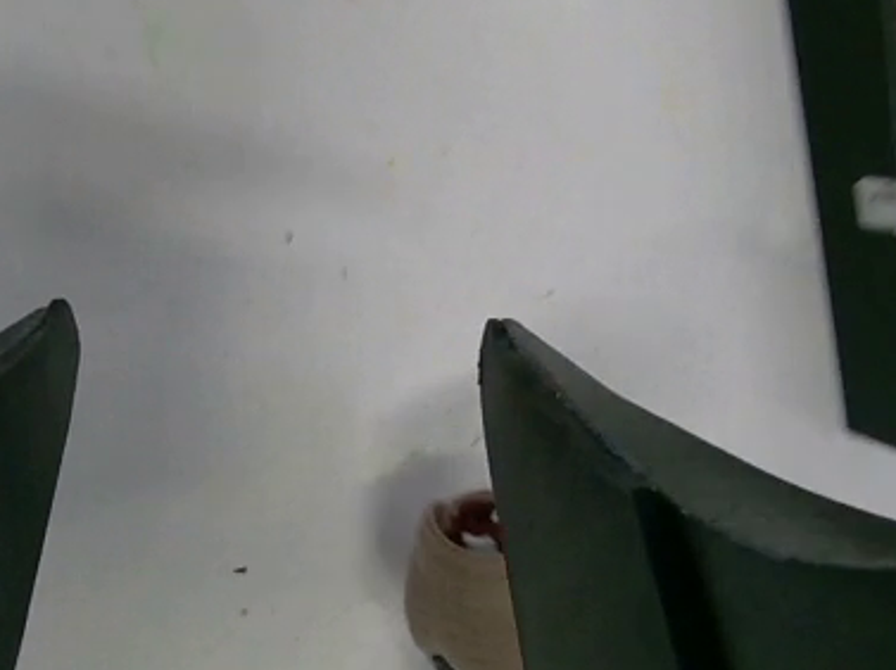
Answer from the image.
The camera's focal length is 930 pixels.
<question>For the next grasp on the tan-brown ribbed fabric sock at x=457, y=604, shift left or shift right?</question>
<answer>Right</answer>
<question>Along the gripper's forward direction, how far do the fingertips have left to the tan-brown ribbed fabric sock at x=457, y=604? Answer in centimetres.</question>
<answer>0.6 centimetres</answer>
